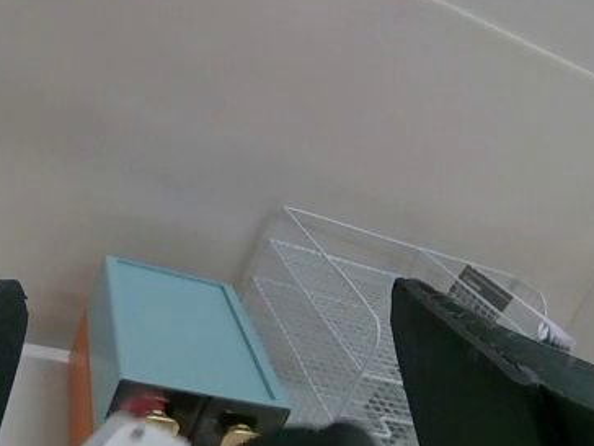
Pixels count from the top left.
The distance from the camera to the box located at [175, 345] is 59.2cm.
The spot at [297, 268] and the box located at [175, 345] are 29.0cm apart.
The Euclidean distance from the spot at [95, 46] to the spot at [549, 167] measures 64.1cm.
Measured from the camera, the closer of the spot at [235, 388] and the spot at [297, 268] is the spot at [235, 388].
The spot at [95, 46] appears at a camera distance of 66.4cm.
